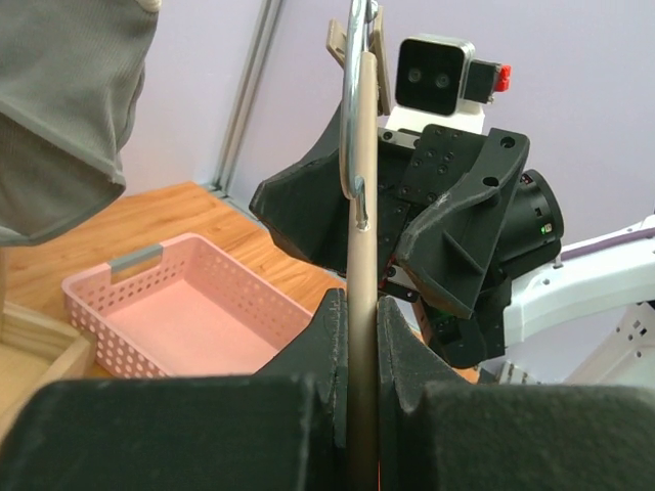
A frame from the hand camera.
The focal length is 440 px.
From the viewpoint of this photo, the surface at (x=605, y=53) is 617 mm away.
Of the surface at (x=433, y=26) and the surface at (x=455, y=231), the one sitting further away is the surface at (x=433, y=26).
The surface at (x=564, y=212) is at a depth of 708 mm.
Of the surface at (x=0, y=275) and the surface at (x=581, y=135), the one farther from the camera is the surface at (x=581, y=135).
